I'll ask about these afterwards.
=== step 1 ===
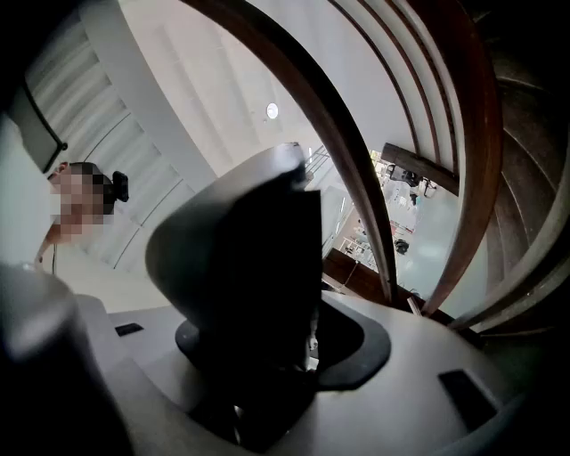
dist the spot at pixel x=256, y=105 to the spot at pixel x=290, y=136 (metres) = 1.92
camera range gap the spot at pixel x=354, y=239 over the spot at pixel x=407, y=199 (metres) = 3.11
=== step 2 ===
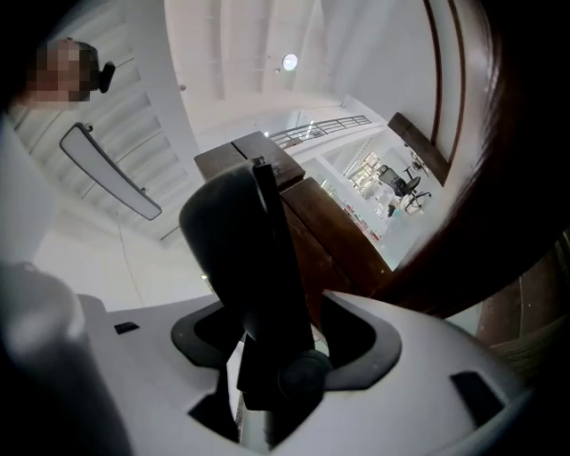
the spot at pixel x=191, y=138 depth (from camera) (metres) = 0.99
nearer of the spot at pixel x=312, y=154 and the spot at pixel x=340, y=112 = spot at pixel x=312, y=154
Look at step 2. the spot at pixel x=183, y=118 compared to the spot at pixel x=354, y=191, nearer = spot at pixel x=183, y=118
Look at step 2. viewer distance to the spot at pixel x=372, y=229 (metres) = 2.83
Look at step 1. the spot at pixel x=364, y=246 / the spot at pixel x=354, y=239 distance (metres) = 0.62
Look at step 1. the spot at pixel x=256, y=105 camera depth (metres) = 3.37
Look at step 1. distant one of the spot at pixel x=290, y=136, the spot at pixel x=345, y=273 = spot at pixel x=290, y=136
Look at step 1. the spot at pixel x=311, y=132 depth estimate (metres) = 5.21
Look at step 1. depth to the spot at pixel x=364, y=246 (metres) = 5.75
